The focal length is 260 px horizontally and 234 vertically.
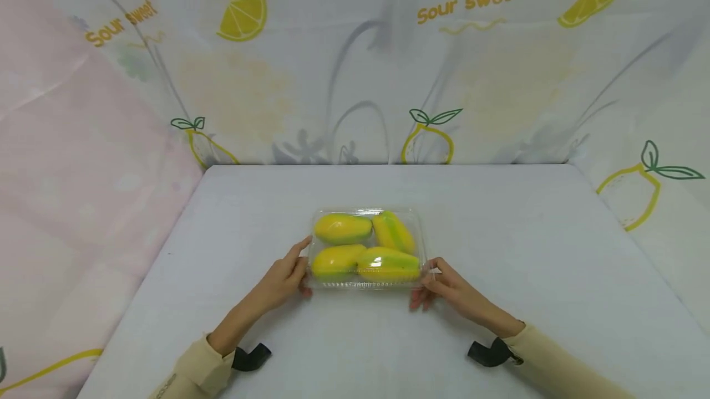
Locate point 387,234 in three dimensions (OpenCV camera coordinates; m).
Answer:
(0.049, 0.072, 0.487)

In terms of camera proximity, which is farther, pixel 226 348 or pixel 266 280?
pixel 266 280

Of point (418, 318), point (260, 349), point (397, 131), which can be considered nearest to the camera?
point (260, 349)

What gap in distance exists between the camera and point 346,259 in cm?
45.1

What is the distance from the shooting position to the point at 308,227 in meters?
0.497

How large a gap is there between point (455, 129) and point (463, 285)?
39.3 centimetres

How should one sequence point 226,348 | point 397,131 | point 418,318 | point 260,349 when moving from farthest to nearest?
1. point 397,131
2. point 418,318
3. point 260,349
4. point 226,348

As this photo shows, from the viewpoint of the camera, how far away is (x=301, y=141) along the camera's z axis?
648 mm

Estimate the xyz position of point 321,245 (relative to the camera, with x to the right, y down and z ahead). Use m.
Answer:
(-0.074, 0.093, 0.479)

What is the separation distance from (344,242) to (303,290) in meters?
0.114

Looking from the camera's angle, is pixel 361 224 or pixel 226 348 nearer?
pixel 226 348

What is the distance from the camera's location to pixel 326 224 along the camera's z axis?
19.19 inches

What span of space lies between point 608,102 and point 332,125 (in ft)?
1.959

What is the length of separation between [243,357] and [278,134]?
19.70 inches

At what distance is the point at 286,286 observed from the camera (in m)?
0.407

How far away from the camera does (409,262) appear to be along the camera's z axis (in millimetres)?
432

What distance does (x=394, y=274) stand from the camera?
0.425 meters

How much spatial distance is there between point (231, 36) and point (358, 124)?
0.295m

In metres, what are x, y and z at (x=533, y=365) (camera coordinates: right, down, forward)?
(0.225, 0.243, 0.343)

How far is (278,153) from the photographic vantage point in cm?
67.8

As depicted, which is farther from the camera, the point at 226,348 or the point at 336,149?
the point at 336,149

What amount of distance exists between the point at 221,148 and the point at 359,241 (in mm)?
464

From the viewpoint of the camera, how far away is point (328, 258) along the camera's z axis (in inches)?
18.18
